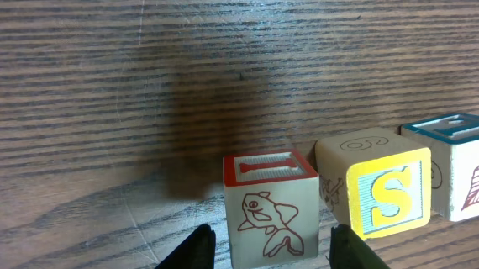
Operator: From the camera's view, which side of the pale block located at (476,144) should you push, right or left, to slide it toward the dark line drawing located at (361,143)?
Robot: right
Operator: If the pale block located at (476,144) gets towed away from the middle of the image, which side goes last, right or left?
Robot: left
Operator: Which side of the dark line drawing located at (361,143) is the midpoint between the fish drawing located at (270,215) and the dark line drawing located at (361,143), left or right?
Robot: left
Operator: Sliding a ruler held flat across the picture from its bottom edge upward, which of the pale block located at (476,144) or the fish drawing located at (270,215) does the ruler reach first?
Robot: the fish drawing
